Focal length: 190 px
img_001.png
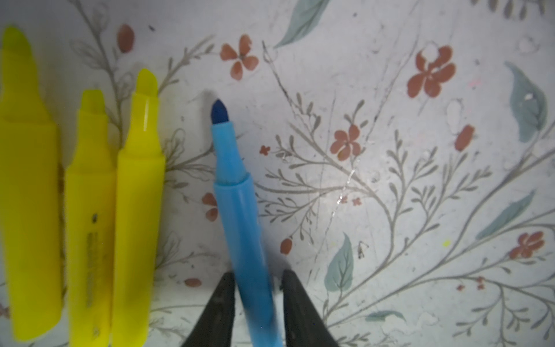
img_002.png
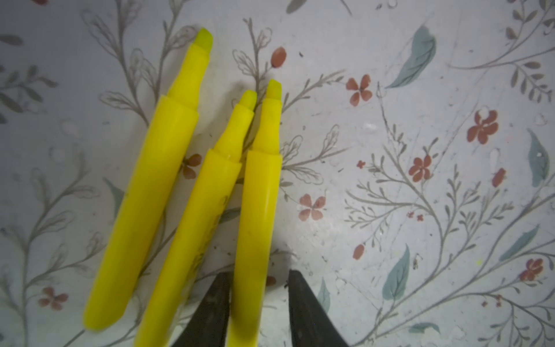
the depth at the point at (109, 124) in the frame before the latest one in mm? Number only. 72
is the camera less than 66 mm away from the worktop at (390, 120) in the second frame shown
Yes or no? No.
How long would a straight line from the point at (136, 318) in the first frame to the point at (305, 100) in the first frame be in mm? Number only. 114
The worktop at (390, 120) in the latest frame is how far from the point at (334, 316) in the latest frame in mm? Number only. 97
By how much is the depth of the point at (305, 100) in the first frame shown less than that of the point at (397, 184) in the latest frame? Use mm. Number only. 22
